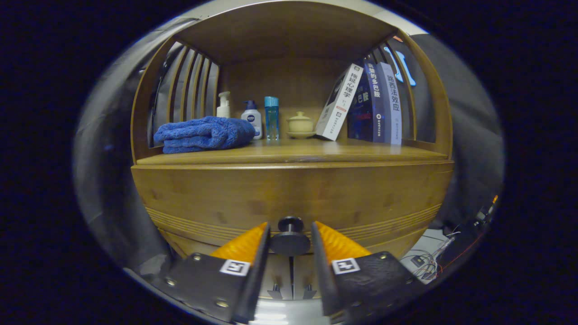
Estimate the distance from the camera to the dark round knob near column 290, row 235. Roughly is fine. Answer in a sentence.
The z-distance from the camera to the dark round knob near column 290, row 235 is 110 millimetres.
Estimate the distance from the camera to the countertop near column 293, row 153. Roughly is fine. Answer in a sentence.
The z-distance from the camera to the countertop near column 293, row 153 is 151 millimetres.
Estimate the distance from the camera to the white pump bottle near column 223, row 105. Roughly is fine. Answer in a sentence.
The z-distance from the camera to the white pump bottle near column 223, row 105 is 381 millimetres.
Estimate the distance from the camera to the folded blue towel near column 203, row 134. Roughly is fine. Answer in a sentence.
The z-distance from the camera to the folded blue towel near column 203, row 134 is 189 millimetres.
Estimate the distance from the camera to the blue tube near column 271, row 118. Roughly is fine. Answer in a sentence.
The z-distance from the camera to the blue tube near column 271, row 118 is 385 millimetres.
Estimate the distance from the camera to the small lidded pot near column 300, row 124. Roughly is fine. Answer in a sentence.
The z-distance from the camera to the small lidded pot near column 300, row 124 is 367 millimetres.
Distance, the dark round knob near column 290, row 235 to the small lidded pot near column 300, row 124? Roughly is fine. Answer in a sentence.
The vector from the dark round knob near column 290, row 235 to the small lidded pot near column 300, row 124 has a length of 322 millimetres.
